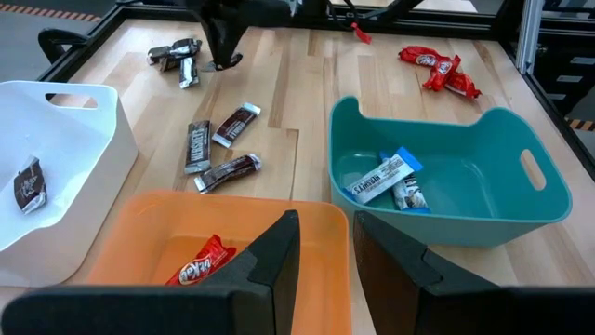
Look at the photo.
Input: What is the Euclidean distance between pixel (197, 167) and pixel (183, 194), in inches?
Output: Estimated: 3.5 in.
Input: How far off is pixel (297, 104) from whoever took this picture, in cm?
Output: Close to 43.4 cm.
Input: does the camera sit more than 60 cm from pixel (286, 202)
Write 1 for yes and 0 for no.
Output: 0
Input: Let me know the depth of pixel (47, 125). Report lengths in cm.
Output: Roughly 35.3 cm.
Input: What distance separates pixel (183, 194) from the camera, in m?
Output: Close to 0.260 m.
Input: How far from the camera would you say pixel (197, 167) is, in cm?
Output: Roughly 34.5 cm from the viewpoint.
